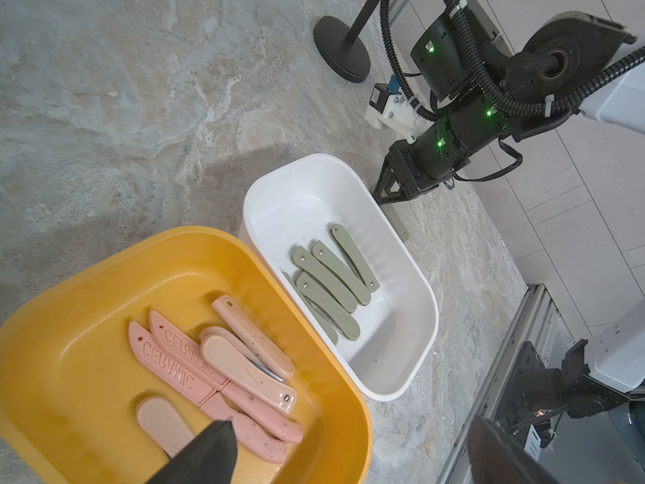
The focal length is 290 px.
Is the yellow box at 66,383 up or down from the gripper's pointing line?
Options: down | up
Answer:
down
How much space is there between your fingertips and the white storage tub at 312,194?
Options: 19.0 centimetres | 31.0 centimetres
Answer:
31.0 centimetres
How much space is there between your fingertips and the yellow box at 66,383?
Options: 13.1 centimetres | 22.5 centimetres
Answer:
22.5 centimetres
